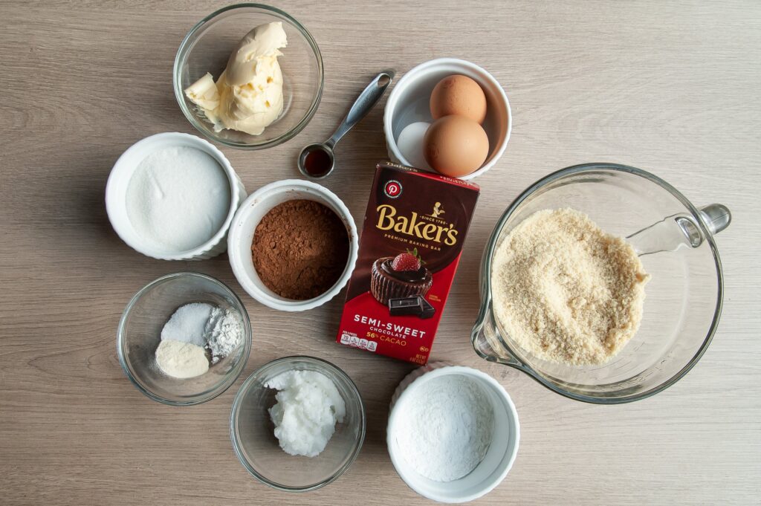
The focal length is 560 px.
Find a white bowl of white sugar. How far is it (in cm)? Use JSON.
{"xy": [172, 197], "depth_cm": 43.8}
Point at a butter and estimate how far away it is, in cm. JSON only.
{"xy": [246, 84], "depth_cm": 41.4}
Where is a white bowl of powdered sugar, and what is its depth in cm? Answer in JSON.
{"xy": [452, 433], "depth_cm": 45.4}
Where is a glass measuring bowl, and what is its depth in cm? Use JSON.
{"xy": [661, 257], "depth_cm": 44.4}
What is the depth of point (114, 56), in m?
0.478
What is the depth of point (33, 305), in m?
0.480
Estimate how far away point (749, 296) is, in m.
0.483
